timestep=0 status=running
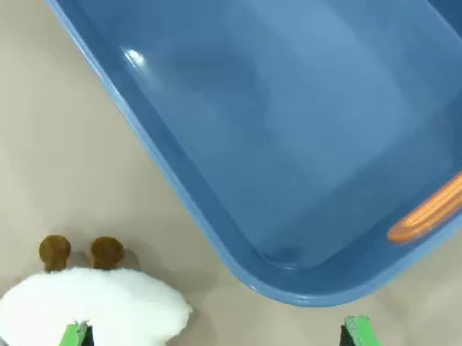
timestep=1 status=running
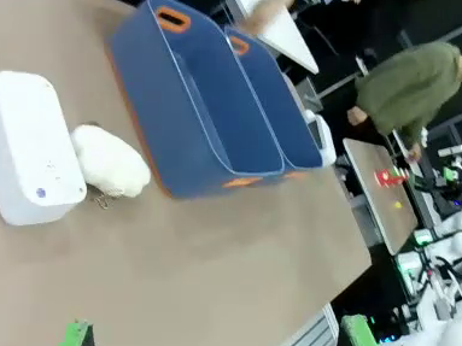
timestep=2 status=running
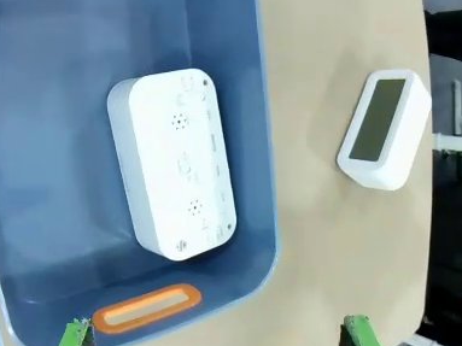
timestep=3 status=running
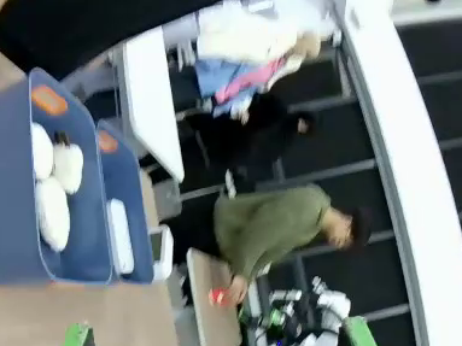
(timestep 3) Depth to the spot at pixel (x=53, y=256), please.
62.8 cm

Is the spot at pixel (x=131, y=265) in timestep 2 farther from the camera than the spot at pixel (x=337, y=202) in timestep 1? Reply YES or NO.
NO

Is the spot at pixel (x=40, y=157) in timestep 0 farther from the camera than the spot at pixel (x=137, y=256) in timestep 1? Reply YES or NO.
NO

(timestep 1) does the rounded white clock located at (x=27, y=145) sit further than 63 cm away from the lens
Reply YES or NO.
NO

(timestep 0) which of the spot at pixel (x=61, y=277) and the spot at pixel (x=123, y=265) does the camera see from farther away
the spot at pixel (x=123, y=265)

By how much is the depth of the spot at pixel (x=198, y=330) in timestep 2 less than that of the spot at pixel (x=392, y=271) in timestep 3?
348.1 cm

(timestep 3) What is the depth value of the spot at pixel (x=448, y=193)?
380.6 cm

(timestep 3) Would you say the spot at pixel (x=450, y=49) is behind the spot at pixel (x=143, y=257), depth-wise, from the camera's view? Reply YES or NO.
YES

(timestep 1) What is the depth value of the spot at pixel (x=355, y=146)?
241.9 cm

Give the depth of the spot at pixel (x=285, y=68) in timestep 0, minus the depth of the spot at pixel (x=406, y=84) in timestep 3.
-382.8 cm

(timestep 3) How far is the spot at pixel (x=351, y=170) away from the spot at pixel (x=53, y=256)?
378.5 cm

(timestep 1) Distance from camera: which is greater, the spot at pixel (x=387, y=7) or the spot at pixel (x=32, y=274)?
the spot at pixel (x=387, y=7)

